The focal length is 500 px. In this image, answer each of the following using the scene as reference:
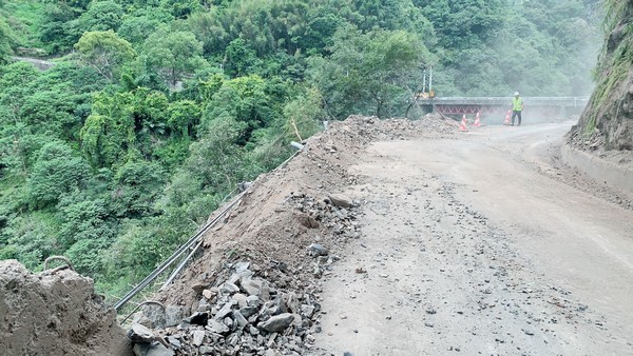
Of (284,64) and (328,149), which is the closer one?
(328,149)

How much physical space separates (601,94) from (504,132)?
8357mm

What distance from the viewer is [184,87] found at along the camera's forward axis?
43.8 meters

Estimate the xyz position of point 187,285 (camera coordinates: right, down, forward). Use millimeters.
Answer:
(-1574, 1317, 6039)

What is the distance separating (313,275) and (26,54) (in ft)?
211

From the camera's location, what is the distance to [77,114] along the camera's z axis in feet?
136

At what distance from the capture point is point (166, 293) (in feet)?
21.0

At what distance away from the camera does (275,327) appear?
4574mm

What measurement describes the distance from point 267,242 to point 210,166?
565 inches

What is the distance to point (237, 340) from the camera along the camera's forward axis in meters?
4.30

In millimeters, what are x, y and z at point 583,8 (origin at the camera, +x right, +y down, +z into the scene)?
(35776, -22651, 66312)

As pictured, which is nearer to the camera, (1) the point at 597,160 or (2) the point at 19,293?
(2) the point at 19,293

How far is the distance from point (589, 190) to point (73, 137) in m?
40.5

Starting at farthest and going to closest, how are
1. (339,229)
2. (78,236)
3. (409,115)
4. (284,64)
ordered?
(284,64)
(409,115)
(78,236)
(339,229)

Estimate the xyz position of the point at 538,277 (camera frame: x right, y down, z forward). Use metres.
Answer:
(2.69, 1.21, 6.00)

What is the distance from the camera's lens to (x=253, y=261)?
222 inches

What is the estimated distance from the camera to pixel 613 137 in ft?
36.8

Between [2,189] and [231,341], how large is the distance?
39054mm

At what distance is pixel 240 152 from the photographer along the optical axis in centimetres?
2005

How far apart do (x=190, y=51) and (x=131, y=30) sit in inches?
480

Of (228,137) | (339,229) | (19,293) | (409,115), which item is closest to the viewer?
(19,293)

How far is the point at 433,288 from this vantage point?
571 cm

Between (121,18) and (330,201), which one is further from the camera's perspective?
(121,18)
